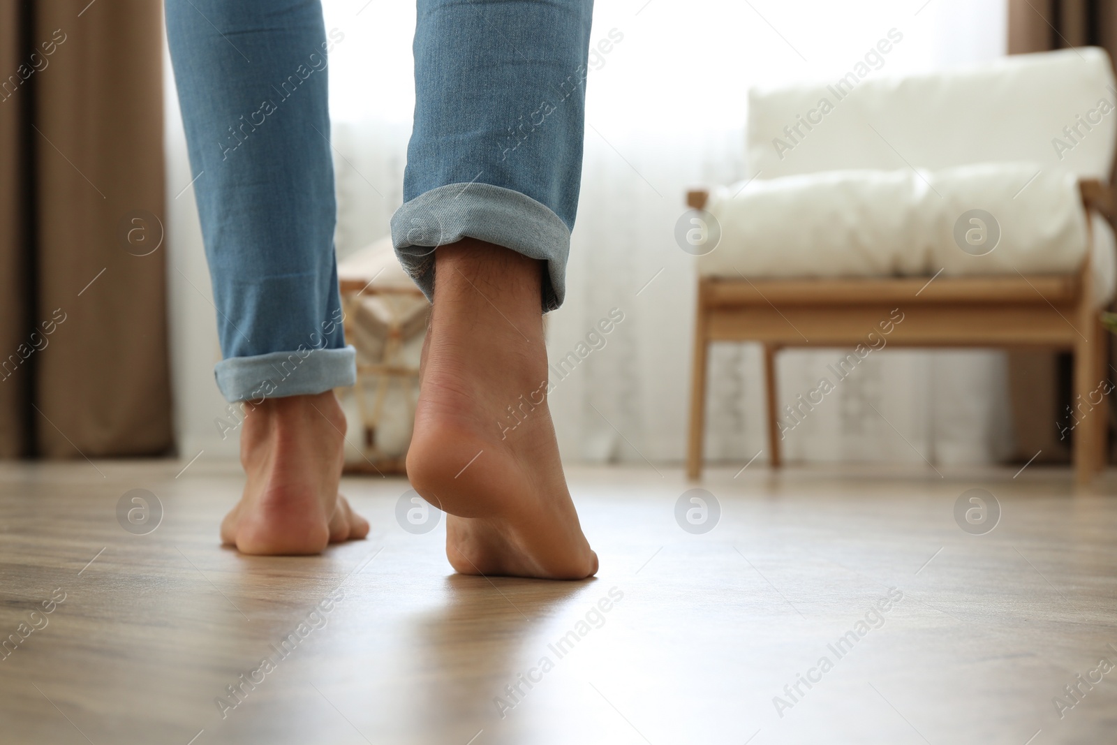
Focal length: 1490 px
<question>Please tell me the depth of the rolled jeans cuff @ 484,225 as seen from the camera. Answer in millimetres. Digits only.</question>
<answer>1098</answer>
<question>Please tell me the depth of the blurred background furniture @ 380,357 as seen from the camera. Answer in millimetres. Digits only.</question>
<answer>2576</answer>
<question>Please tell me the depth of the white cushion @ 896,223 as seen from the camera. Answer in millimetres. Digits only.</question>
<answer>2270</answer>
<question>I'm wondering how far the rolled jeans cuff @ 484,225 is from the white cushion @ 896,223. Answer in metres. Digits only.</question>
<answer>1.308</answer>
